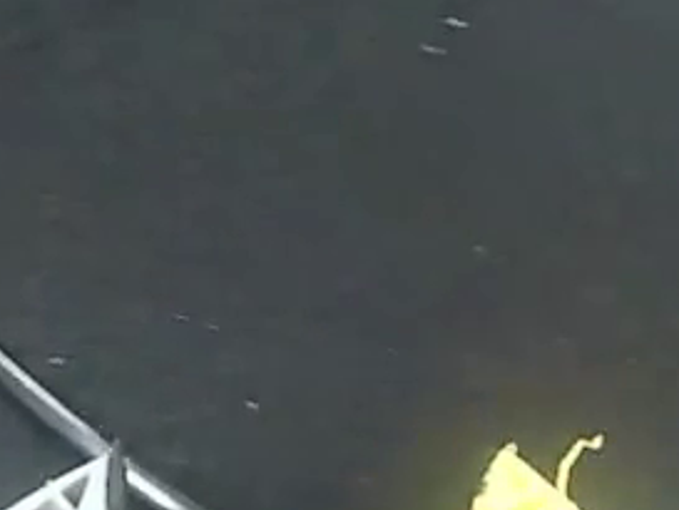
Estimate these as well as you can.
depth to the point at [401, 344] = 22.2cm.
the point at [429, 366]–the point at [354, 135] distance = 5.6cm.
the point at [354, 135] depth (from camera) = 24.8cm.
the point at [640, 65] camera distance = 29.7cm.
